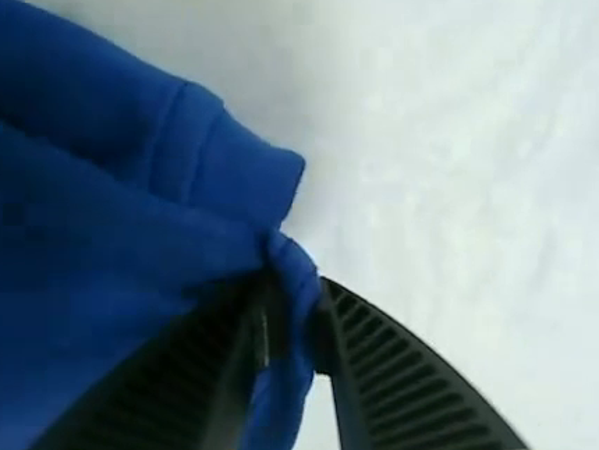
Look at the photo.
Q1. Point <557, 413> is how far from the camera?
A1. about 6.0 inches

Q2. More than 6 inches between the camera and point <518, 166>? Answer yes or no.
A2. no

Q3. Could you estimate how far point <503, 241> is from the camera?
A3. about 5.1 inches

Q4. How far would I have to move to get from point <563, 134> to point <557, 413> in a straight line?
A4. about 2.9 inches

